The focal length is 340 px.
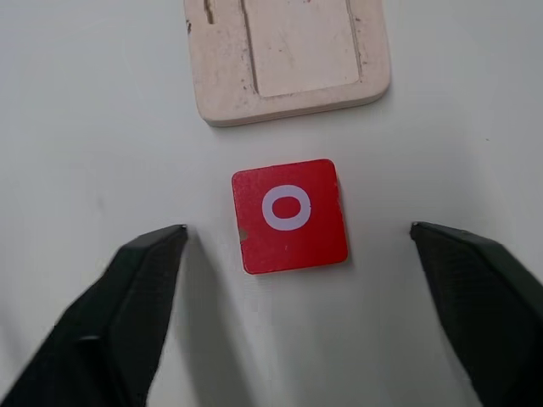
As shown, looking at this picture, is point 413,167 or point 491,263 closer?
point 491,263

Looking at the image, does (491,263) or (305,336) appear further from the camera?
(305,336)

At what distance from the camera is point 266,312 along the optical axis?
0.339ft

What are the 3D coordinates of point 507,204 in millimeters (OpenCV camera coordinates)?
(75, 0, 102)

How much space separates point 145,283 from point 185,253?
0.119ft

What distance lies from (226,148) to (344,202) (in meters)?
0.041

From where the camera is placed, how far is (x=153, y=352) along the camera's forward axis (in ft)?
0.242

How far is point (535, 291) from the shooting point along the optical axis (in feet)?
0.200

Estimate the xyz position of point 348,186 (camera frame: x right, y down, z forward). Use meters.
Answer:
(0.026, -0.005, 0.105)

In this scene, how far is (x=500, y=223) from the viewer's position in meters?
0.102

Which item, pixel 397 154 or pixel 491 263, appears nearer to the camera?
pixel 491 263

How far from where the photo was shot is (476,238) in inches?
3.04

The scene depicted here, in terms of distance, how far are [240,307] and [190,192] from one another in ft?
0.130

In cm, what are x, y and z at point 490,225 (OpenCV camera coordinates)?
(6.9, 0.7, 10.2)

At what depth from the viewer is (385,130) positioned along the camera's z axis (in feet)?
0.345

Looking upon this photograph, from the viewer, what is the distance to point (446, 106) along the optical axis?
0.104 metres

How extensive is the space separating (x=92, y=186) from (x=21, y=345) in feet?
0.185

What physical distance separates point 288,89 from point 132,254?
0.066 m

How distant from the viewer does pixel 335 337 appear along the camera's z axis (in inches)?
4.01

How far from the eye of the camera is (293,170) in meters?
0.096
